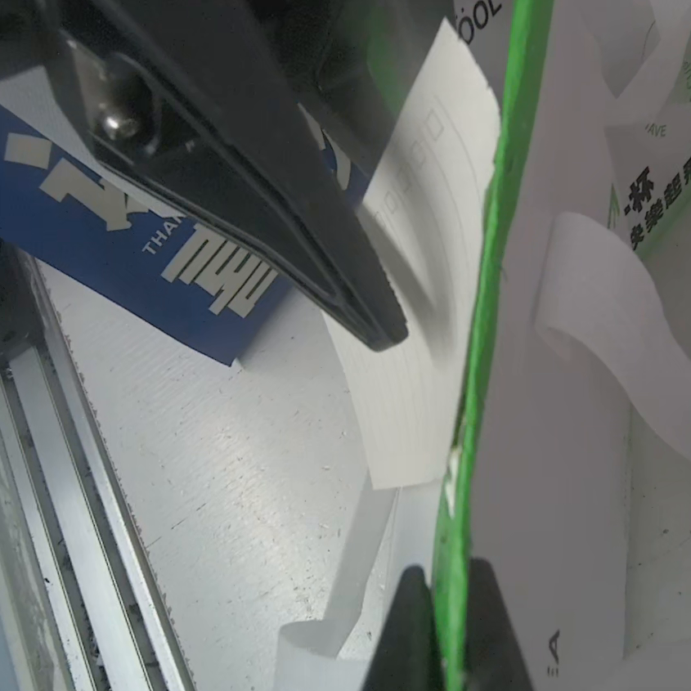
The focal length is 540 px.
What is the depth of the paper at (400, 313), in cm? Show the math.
Actual span: about 10.0 cm
Endpoints: (374, 486), (445, 21)
Span in the image = sqrt((445 - 374)^2 + (486 - 21)^2) = 470 px
Depth = focal length * actual span / span in the image = 540 * 10.0 / 470 = 11.5 cm
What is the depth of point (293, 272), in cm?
11.4
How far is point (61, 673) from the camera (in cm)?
31.5
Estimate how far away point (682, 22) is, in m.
0.259
